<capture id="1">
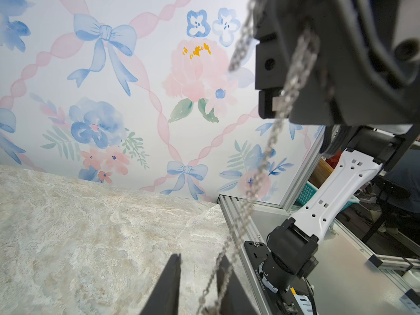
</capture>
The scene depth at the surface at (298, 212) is 15 in.
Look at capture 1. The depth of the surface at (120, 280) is 12 in.
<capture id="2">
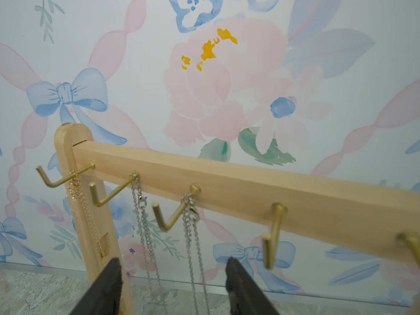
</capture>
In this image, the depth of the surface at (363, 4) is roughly 10 in.
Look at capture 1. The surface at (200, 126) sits 22 in from the camera.
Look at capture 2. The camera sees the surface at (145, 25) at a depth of 10 in.
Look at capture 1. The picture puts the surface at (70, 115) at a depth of 18 in.
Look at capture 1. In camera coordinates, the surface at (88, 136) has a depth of 19 in.
